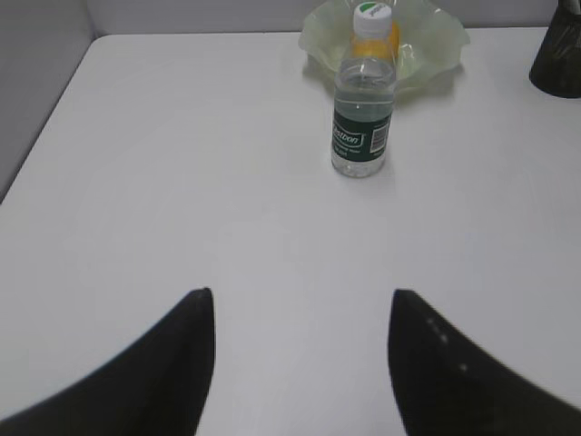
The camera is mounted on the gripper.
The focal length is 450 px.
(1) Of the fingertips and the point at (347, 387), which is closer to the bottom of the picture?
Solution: the point at (347, 387)
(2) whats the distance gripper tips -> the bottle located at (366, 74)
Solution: 32.5 cm
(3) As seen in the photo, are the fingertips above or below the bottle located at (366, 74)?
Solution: below
